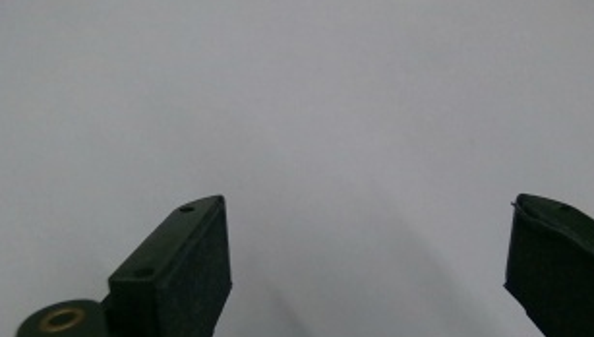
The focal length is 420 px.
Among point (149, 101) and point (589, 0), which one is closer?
point (149, 101)

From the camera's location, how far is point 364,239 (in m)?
0.17

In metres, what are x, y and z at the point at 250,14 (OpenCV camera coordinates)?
(-0.023, -0.077, 0.217)

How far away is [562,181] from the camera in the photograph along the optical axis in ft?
0.69

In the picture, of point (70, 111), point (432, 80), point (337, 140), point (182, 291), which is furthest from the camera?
point (432, 80)

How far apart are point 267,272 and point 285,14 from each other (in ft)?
0.45

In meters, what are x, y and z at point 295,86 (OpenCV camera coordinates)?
(0.000, -0.038, 0.199)

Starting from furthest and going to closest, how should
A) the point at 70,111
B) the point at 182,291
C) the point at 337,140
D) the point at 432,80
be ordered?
the point at 432,80
the point at 337,140
the point at 70,111
the point at 182,291

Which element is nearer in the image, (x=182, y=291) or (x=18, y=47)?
(x=182, y=291)

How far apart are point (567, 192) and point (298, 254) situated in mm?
151

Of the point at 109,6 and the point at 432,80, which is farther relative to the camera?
the point at 432,80

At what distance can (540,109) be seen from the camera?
23.7 centimetres

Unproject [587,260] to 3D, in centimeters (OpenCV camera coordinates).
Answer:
(5.2, 1.6, 6.9)

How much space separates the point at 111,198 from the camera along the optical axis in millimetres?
152

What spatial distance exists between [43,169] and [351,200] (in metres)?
0.11

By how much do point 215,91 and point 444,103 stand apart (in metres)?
0.12

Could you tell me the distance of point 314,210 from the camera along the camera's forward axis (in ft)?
0.55

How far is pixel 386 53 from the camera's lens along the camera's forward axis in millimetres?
227

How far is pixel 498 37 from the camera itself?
0.26m

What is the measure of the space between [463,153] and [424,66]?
57 mm

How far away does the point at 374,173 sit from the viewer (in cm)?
18.4

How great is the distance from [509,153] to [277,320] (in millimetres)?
148

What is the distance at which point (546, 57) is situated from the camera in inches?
10.53
